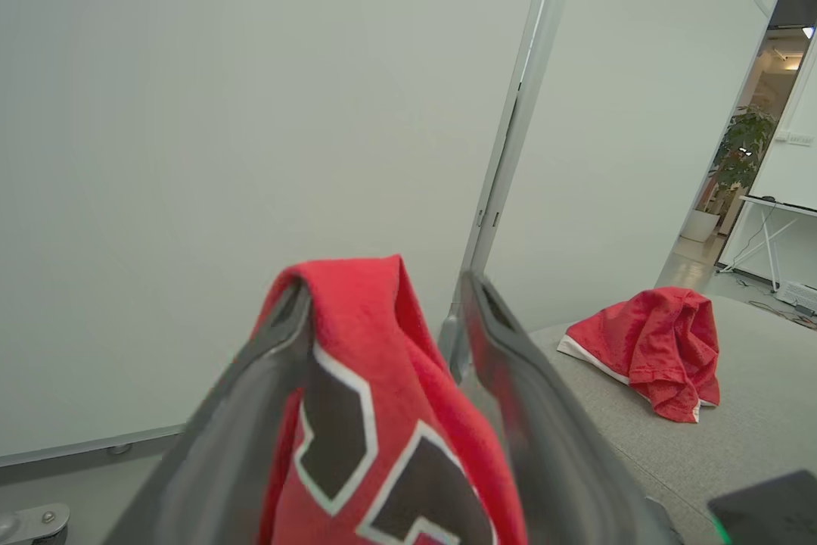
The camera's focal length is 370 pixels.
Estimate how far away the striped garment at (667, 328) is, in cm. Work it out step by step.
True size ≈ 14.9 cm
Opposite edges: (630, 387), (692, 290)
Apparent size = √((692 - 630)² + (387 - 290)²) = 115 px
Distance = focal length × true size / apparent size = 370 × 14.9 / 115 = 47.9 cm
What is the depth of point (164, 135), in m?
0.470
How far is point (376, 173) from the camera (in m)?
0.645
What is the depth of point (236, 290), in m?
0.599
